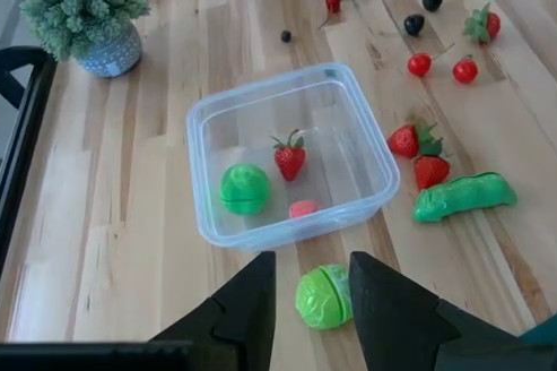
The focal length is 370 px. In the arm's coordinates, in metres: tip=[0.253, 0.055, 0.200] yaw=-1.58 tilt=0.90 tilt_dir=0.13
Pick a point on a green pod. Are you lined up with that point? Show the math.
Green pod: at (478, 191)
Spot straight below the gripper: (349, 368)
Offset right in the image ≈ 0.126 m
Offset up in the image ≈ 0.137 m
Image right, in the arm's axes = (cos(yaw), sin(yaw)) = (cos(-1.58), sin(-1.58)) = (-0.009, -1.000)
Image up, in the arm's axes = (-sin(yaw), cos(yaw)) = (1.000, -0.009)
Move = offset right * image right + offset up * image up = 0.126 * (-0.009, -1.000) + 0.137 * (1.000, -0.009) = (0.136, -0.127) m
Goal = tip + move = (0.253, 0.055) + (0.136, -0.127) = (0.389, -0.072) m
Length of the move = sqrt(0.136^2 + (-0.127)^2) = 0.186 m
Lined up (within 0.02 m)? 0.186 >= 0.02, so no
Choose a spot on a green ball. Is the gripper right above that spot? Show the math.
Green ball: at (244, 181)
Spot straight below the gripper: (349, 368)
Offset right in the image ≈ -0.083 m
Offset up in the image ≈ 0.161 m
Image right, in the arm's axes = (cos(yaw), sin(yaw)) = (cos(-1.58), sin(-1.58)) = (-0.009, -1.000)
Image up, in the arm's axes = (-sin(yaw), cos(yaw)) = (1.000, -0.009)
Move = offset right * image right + offset up * image up = -0.083 * (-0.009, -1.000) + 0.161 * (1.000, -0.009) = (0.162, 0.082) m
Goal = tip + move = (0.253, 0.055) + (0.162, 0.082) = (0.415, 0.137) m
Length of the move = sqrt(0.162^2 + 0.082^2) = 0.182 m
Lined up (within 0.02 m)? 0.182 >= 0.02, so no
